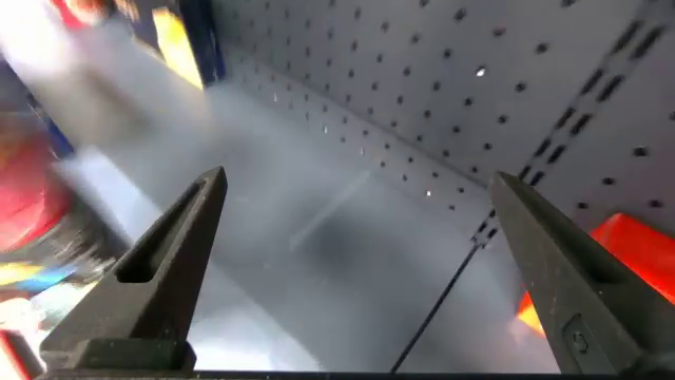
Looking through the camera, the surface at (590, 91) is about 202 mm away.
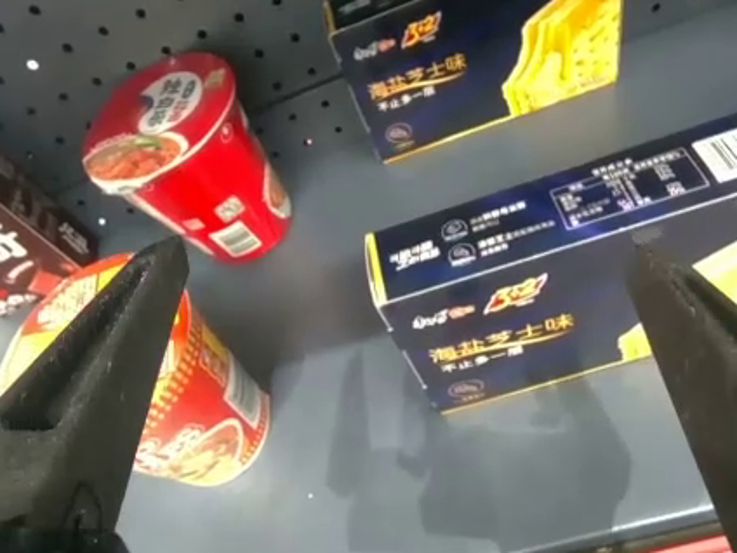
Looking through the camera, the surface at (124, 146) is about 312 mm away.
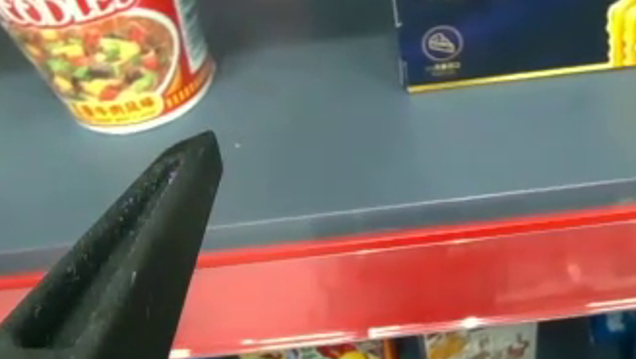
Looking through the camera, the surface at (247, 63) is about 326 mm away.
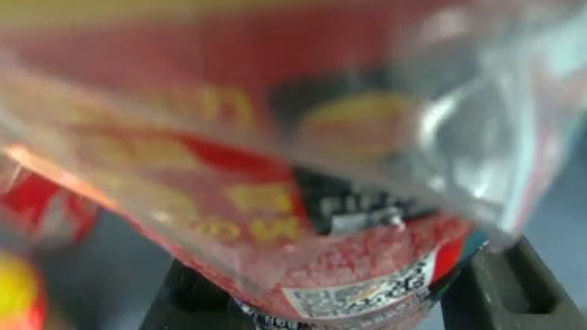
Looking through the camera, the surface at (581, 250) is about 371 mm away.
